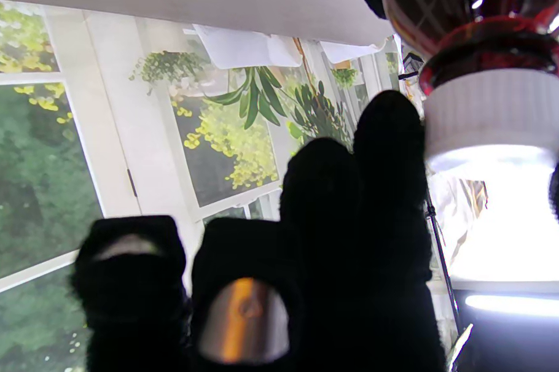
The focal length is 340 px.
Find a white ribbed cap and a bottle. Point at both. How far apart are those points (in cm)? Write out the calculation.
White ribbed cap: pixel (496, 113), depth ≈ 8.6 cm
Bottle: pixel (480, 15), depth ≈ 9.6 cm
Gap across the image ≈ 3.0 cm
Depth gap = 9.6 - 8.6 = 1.0 cm
Distance = √(gap across the image² + depth gap²) = √(3.0² + 1.0²) = 3.2 cm
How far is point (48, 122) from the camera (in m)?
0.384
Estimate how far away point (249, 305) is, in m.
0.072
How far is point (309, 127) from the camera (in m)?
0.786
